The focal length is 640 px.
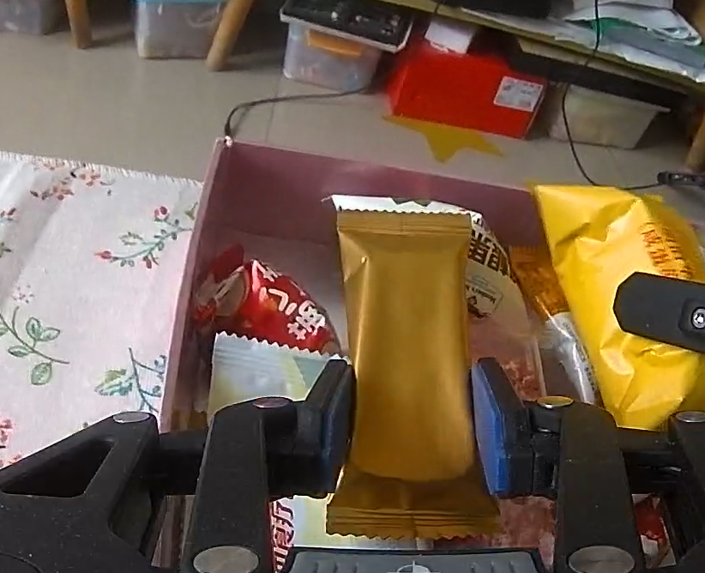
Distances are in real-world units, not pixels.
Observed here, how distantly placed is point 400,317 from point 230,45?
0.868 metres

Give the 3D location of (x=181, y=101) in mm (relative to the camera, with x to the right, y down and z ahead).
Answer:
(-252, -262, 880)

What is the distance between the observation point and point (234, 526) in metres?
0.071

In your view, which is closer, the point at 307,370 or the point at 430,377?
the point at 430,377

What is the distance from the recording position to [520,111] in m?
0.967

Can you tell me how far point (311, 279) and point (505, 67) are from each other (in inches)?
30.51

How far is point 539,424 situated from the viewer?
0.105 meters

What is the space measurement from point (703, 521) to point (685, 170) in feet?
3.833

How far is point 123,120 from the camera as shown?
82.9cm

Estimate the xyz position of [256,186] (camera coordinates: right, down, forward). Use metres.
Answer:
(-0.036, -0.037, 0.237)

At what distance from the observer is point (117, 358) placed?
21.4cm

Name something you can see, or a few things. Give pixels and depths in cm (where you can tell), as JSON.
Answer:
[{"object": "red packet", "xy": [268, 304], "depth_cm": 19.9}, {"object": "pink box", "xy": [210, 246]}, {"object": "gold wrapper bar", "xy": [406, 340], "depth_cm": 15.5}]

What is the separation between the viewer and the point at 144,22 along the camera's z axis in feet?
2.905

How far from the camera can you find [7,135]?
75.2 cm

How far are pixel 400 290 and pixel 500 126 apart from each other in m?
0.889

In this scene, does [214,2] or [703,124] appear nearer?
[214,2]

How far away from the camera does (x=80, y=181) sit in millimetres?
266

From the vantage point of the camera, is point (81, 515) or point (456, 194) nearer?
point (81, 515)
